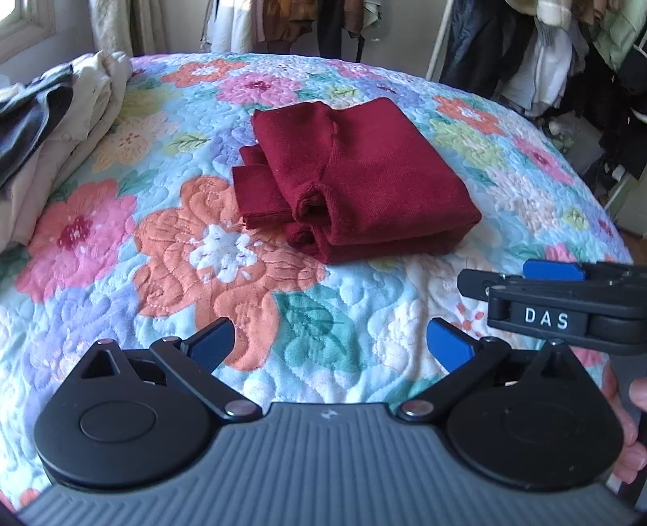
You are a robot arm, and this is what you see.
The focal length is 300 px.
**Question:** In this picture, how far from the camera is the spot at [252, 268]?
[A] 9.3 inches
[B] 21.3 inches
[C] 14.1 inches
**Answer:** A

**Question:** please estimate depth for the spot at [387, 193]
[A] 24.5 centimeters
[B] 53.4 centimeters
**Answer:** A

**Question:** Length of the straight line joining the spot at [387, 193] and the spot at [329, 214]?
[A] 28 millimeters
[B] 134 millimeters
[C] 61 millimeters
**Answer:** C

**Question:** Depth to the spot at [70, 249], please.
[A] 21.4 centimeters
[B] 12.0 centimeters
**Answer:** A

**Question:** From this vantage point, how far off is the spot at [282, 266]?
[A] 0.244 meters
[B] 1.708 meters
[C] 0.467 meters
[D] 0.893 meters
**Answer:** A

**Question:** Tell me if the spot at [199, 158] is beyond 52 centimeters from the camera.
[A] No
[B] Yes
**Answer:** A

